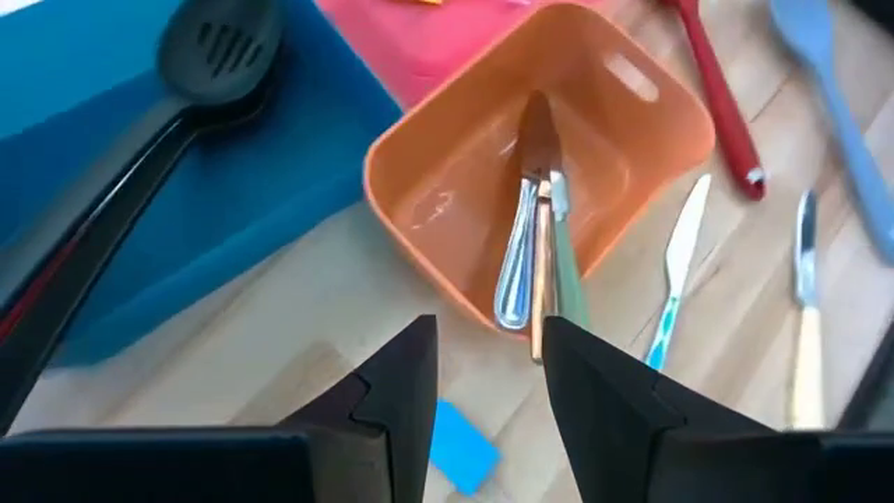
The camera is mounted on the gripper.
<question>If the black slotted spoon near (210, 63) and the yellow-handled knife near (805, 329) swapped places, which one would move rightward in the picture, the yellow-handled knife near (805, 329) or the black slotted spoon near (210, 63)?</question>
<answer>The black slotted spoon.</answer>
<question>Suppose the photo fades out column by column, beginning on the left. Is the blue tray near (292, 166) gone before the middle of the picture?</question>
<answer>Yes.</answer>
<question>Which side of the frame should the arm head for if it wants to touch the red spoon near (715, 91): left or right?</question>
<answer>Right.</answer>
